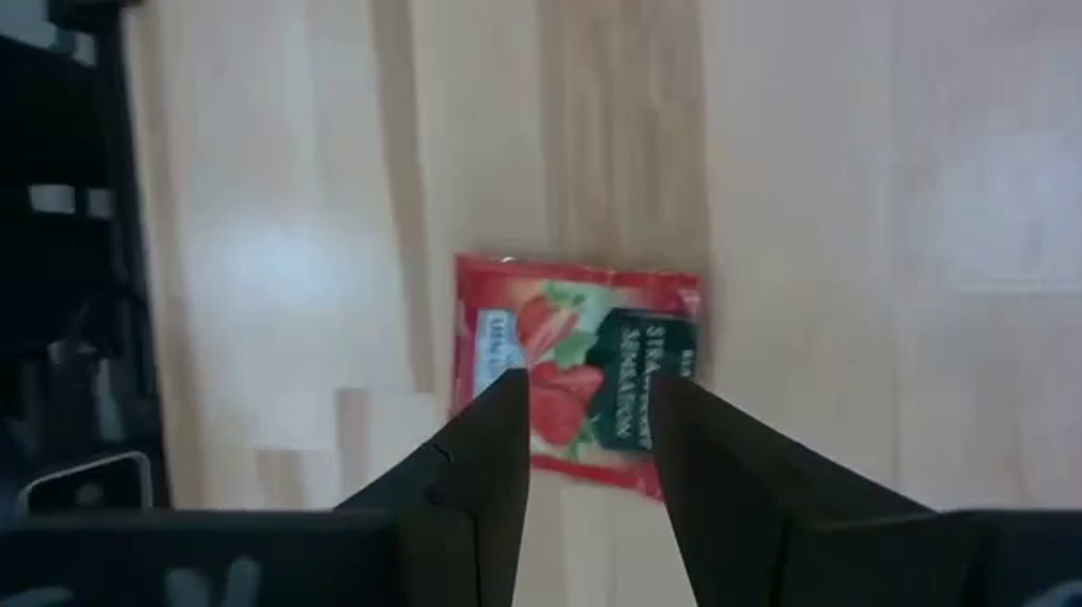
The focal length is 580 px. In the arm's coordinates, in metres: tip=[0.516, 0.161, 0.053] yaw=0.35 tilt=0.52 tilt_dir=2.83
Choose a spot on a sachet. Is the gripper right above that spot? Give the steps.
Sachet: at (575, 366)
Going straight down, the gripper lands at: (650, 349)
Error right in the image ≈ -0.020 m
Error up in the image ≈ -0.006 m
Image right, in the arm's axes = (cos(yaw), sin(yaw)) = (cos(0.35), sin(0.35)) = (0.939, 0.343)
Image up, in the arm's axes = (-sin(yaw), cos(yaw)) = (-0.343, 0.939)
Move = error right × image right + error up × image up = -0.020 × (0.939, 0.343) + (-0.006) × (-0.343, 0.939) = (-0.017, -0.012) m
New position = tip + move = (0.516, 0.161) + (-0.017, -0.012) = (0.499, 0.149) m
Length of the move = √((-0.017)² + (-0.012)²) = 0.021 m
Lined up (within 0.02 m)? 0.021 ≥ 0.02, so no
